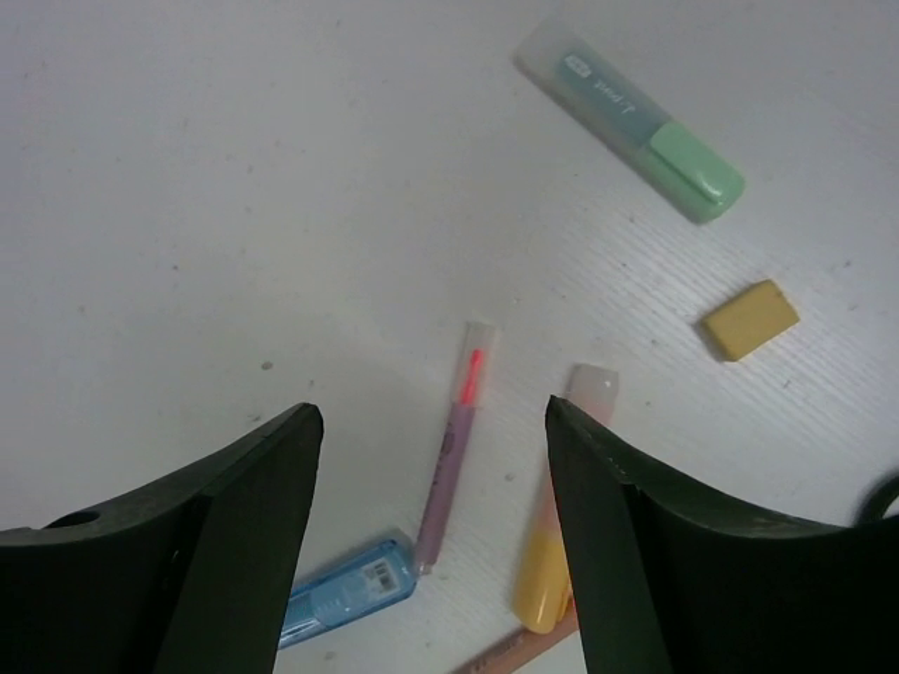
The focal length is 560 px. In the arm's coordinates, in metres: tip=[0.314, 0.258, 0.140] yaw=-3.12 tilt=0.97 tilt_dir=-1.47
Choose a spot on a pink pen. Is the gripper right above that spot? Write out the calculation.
Pink pen: at (450, 457)
Going straight down, the gripper lands at: (471, 404)
Error right in the image: about -0.010 m
Error up in the image: about -0.024 m
Image right, in the arm's axes = (cos(yaw), sin(yaw)) = (cos(-3.12), sin(-3.12)) = (-1.000, -0.022)
Image up, in the arm's axes = (-sin(yaw), cos(yaw)) = (0.022, -1.000)
Move = error right * image right + error up * image up = -0.010 * (-1.000, -0.022) + (-0.024) * (0.022, -1.000) = (0.009, 0.024) m
New position = tip + move = (0.314, 0.258) + (0.009, 0.024) = (0.323, 0.282) m
Distance to move = sqrt(0.009^2 + 0.024^2) = 0.026 m
Lined up (within 0.02 m)? 0.026 >= 0.02, so no
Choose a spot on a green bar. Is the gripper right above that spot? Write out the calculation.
Green bar: at (632, 125)
Going straight down, the gripper lands at: (471, 404)
Error right in the image: about 0.075 m
Error up in the image: about 0.121 m
Image right, in the arm's axes = (cos(yaw), sin(yaw)) = (cos(-3.12), sin(-3.12)) = (-1.000, -0.022)
Image up, in the arm's axes = (-sin(yaw), cos(yaw)) = (0.022, -1.000)
Move = error right * image right + error up * image up = 0.075 * (-1.000, -0.022) + 0.121 * (0.022, -1.000) = (-0.072, -0.123) m
New position = tip + move = (0.314, 0.258) + (-0.072, -0.123) = (0.242, 0.135) m
Distance to move = sqrt((-0.072)^2 + (-0.123)^2) = 0.143 m
Lined up (within 0.02 m)? 0.143 >= 0.02, so no
